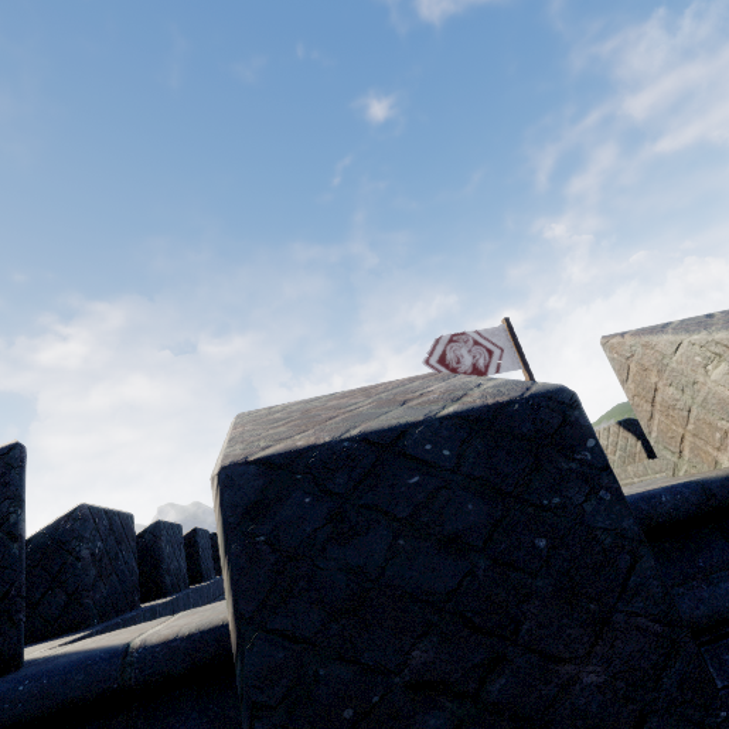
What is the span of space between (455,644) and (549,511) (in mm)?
516

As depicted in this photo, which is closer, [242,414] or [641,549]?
[641,549]

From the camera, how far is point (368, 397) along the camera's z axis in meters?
2.39

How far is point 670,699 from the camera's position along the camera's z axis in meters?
1.39

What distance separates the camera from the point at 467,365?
1287cm

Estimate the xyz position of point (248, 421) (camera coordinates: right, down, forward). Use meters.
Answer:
(-0.61, 0.30, 2.32)

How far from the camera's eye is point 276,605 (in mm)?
1328

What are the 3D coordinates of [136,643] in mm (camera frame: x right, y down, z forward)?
(-882, 1079, 1727)

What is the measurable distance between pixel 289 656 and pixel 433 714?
43 cm

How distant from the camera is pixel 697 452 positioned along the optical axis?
2.73 metres

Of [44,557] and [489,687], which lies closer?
[489,687]

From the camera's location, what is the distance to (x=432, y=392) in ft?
7.04

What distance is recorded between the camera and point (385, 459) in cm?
154

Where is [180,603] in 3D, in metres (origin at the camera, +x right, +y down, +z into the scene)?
(-2.21, 2.87, 5.36)

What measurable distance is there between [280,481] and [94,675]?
1058 millimetres

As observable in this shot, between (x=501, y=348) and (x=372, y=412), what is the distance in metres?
12.1

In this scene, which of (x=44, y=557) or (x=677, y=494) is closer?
(x=677, y=494)

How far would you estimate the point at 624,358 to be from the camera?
309 centimetres

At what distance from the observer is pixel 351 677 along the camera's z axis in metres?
1.29

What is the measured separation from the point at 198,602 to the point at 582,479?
6.35 m

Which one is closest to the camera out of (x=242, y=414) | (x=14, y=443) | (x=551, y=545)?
(x=551, y=545)

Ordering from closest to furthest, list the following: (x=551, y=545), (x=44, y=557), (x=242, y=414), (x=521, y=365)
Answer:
(x=551, y=545), (x=242, y=414), (x=44, y=557), (x=521, y=365)

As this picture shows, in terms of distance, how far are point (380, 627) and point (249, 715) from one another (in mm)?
413
